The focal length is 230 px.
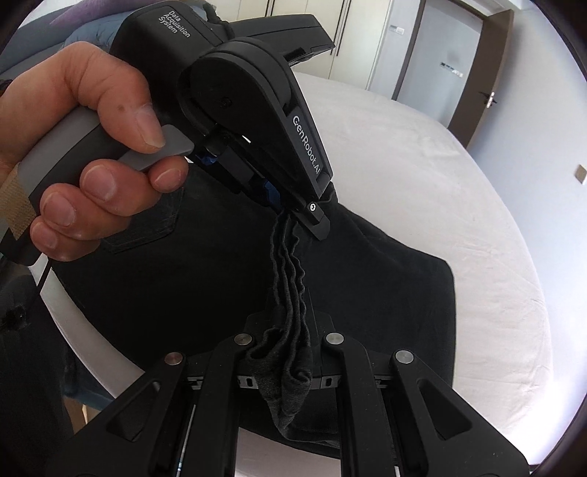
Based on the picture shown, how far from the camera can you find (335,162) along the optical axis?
393mm

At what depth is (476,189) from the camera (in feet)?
1.60
